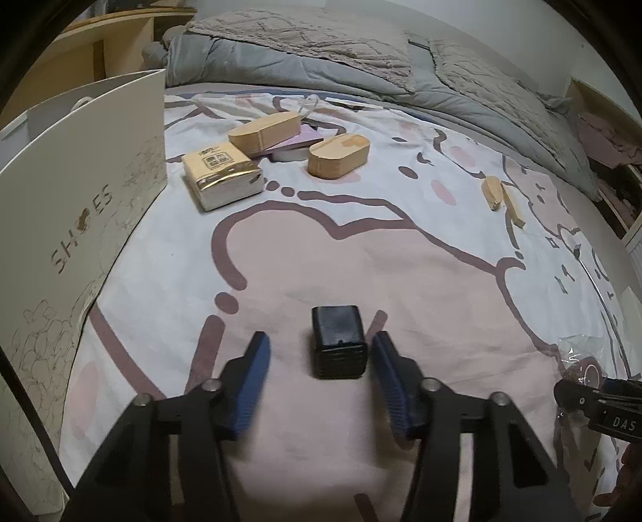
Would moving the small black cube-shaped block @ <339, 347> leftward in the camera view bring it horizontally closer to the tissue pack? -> yes
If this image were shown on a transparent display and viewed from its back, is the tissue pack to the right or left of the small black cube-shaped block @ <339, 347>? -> right
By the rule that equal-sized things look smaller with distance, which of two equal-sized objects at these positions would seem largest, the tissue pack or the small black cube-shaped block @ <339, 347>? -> the small black cube-shaped block
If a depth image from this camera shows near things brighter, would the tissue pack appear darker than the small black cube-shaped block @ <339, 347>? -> yes
